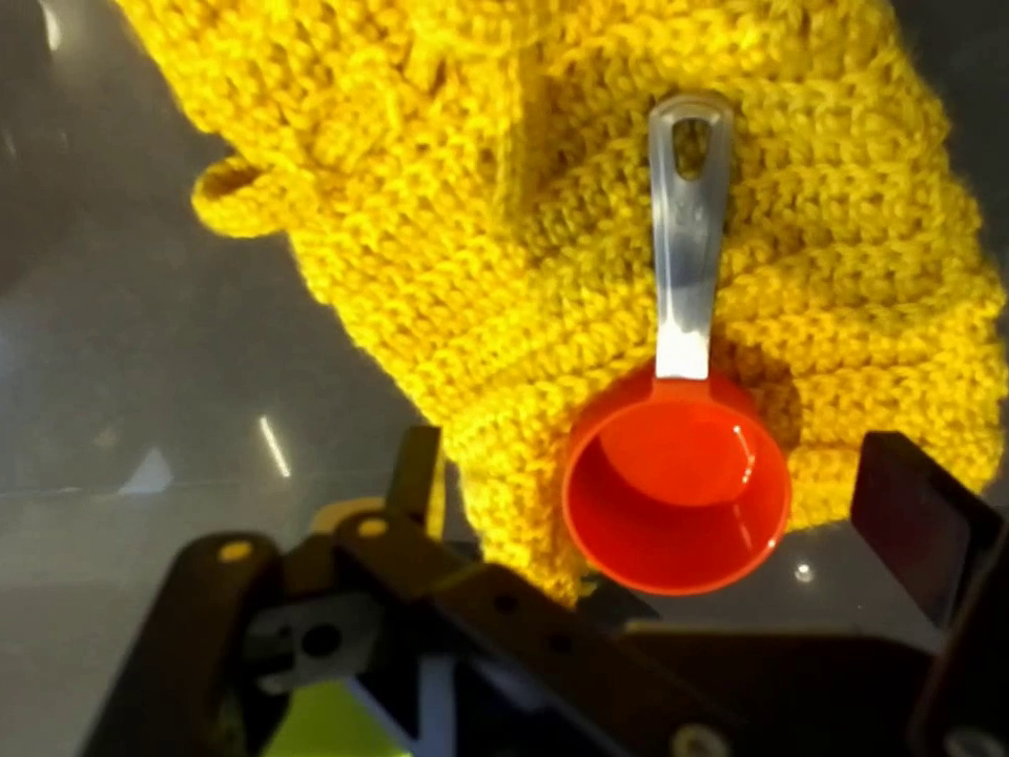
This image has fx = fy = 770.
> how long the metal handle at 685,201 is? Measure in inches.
2.8 inches
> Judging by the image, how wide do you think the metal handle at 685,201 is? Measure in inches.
0.7 inches
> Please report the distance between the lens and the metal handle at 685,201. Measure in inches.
7.4 inches
